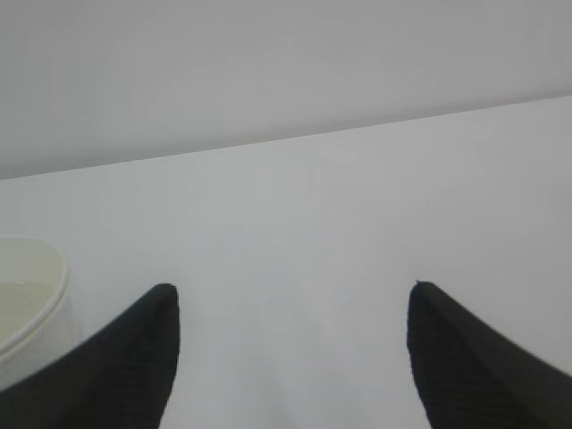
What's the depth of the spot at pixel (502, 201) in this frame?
~15.1 inches.
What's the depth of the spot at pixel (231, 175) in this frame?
~16.6 inches.
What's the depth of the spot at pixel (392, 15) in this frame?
~17.9 inches.
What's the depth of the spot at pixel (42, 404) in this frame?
~2.6 inches.
